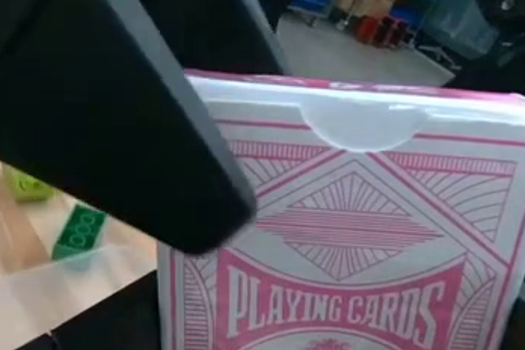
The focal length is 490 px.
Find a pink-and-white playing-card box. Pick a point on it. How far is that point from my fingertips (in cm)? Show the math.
Where the fingertips would meet: at (329, 295), depth ≈ 11.0 cm
Pink-and-white playing-card box: at (335, 317), depth ≈ 8.9 cm
Ahead = object depth - fingertip depth = 8.9 - 11.0 = -2.1 cm
Right of the fingertips ≈ -0.1 cm
Down from the fingertips ≈ 0.1 cm
Straight-line distance = sqrt(ahead^2 + right^2 + down^2) = sqrt((-2.1)^2 + (-0.1)^2 + 0.1^2) = 2.1 cm
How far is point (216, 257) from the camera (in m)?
0.08
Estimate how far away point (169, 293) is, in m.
0.09
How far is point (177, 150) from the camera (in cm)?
6.2
